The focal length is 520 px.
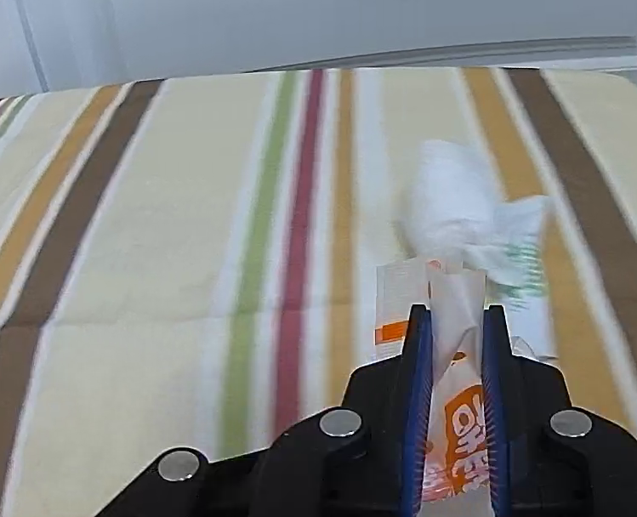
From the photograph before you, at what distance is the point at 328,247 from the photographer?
247mm

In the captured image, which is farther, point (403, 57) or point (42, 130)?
point (403, 57)

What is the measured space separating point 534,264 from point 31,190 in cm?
30.3

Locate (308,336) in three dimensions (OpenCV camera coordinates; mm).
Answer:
(-5, 32, 216)

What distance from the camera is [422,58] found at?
0.516 meters

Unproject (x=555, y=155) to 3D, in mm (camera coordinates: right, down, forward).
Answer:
(135, -59, 275)

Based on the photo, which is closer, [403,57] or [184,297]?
[184,297]

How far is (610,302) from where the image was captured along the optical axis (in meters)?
0.203

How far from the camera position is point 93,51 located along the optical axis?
0.468 metres

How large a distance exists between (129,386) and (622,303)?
21.4 centimetres

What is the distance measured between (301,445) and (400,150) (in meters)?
0.237

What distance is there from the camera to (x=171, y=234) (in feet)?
0.875

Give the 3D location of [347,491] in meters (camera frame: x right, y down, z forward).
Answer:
(0.003, 0.035, 0.073)

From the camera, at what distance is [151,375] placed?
211 mm

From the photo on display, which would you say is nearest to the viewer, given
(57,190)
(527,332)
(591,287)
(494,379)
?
(494,379)

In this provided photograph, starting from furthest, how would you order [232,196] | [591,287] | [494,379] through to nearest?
[232,196], [591,287], [494,379]

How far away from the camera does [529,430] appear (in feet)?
0.253

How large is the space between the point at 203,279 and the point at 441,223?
113 millimetres

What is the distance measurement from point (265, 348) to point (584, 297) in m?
0.138

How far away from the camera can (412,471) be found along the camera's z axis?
0.249ft

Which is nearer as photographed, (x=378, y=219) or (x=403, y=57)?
(x=378, y=219)

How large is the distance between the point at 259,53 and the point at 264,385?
383 mm

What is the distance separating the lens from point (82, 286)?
24.9cm
